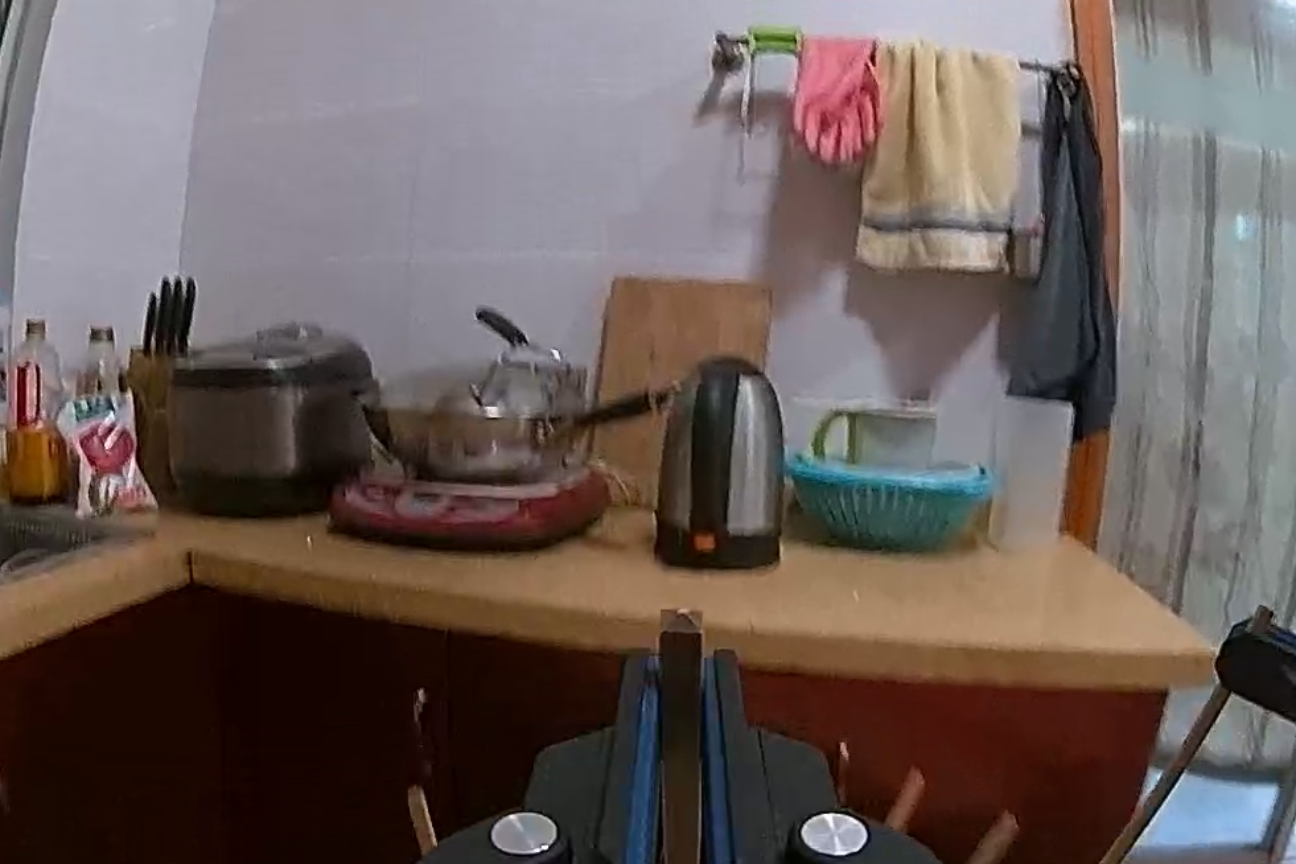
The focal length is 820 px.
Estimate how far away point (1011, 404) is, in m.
1.028
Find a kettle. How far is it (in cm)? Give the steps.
Pixel: (721, 453)
Endpoints: (716, 567), (729, 357)
Size in the image = sqrt((729 - 716)^2 + (567 - 357)^2) = 210 px
Actual size: about 22.7 cm
Distance = focal length * actual size / size in the image = 820 * 22.7 / 210 = 88.6 cm
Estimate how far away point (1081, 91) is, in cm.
105.8
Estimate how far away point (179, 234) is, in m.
1.403
